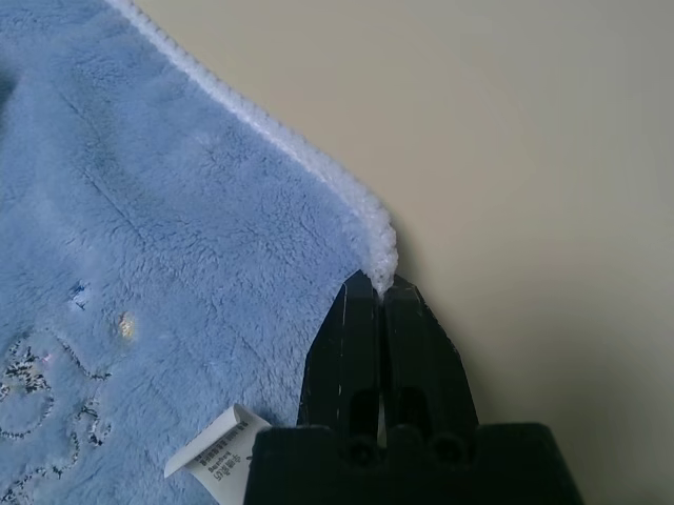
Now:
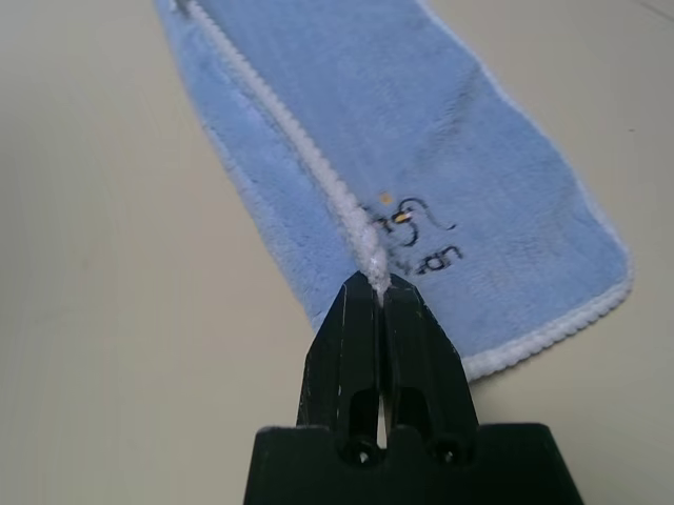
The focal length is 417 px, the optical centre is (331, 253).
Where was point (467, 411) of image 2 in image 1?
on the gripper
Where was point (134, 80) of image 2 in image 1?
out of view
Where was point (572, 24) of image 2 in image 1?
out of view
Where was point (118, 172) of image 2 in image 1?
out of view
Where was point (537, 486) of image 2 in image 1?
on the gripper
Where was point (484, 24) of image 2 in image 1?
out of view
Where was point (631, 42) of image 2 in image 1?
out of view
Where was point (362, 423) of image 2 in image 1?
on the gripper
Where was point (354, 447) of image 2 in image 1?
on the gripper
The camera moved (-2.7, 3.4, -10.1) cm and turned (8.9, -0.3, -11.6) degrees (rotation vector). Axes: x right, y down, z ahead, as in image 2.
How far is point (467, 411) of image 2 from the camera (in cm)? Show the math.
In image 1: it moves with the camera, so can't triangulate
Estimated depth ≈ 7.8 cm
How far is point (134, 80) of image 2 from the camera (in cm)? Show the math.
In image 1: out of view, so can't triangulate
Estimated depth ≈ 28.7 cm
